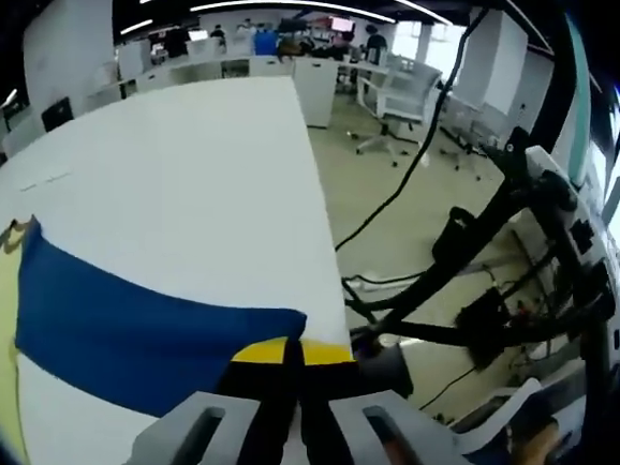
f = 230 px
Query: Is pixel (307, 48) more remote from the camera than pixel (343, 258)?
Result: yes
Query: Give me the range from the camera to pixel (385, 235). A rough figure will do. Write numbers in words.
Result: one hundred thirty-five centimetres
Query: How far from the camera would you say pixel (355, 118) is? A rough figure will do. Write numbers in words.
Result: two hundred sixty-four centimetres
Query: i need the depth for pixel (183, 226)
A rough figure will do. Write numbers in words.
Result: twenty-two centimetres
